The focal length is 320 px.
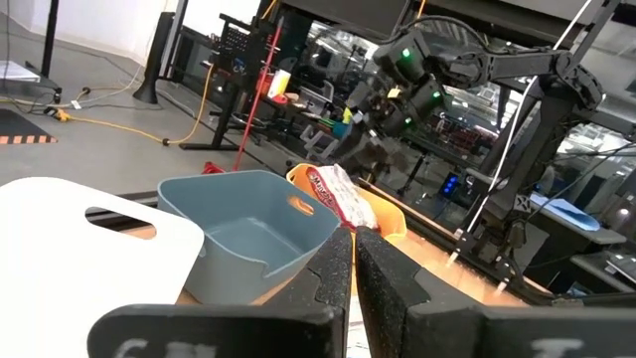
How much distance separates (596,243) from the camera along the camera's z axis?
0.94 meters

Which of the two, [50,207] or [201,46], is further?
[201,46]

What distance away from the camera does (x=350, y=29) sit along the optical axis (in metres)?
3.42

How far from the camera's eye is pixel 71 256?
25.2 centimetres

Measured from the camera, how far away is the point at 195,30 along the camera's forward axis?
374.1cm

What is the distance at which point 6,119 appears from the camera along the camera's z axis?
1.99 m

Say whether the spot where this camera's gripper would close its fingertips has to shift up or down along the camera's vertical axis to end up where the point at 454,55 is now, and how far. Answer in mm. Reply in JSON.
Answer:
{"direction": "up", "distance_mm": 219}

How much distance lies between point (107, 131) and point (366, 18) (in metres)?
2.63

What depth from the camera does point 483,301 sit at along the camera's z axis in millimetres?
575

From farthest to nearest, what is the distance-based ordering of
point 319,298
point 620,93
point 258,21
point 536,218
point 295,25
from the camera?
point 295,25 → point 620,93 → point 258,21 → point 536,218 → point 319,298

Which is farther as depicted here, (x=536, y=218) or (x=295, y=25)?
(x=295, y=25)

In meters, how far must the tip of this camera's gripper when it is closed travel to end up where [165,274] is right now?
0.20

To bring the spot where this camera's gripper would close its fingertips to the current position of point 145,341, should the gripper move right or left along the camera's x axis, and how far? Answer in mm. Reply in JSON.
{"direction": "left", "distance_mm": 30}

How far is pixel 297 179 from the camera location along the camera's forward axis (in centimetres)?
56.6

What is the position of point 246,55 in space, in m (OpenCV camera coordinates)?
(-0.514, -0.879, 2.224)

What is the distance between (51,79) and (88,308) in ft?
11.58

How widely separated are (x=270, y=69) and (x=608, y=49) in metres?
2.96

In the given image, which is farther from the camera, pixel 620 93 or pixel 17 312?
pixel 620 93

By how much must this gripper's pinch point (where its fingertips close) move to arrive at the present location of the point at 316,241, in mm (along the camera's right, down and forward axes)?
(-17, 67, 358)

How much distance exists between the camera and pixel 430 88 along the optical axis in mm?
514

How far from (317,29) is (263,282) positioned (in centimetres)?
374.0

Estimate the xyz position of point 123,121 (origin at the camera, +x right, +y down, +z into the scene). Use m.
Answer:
(-1.637, -0.500, 2.648)

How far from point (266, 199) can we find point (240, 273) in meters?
0.21

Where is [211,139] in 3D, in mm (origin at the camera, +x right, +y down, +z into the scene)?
(-1061, -409, 3102)

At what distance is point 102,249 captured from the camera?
0.26 meters

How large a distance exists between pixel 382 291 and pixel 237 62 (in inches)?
96.66

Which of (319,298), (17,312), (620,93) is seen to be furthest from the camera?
(620,93)
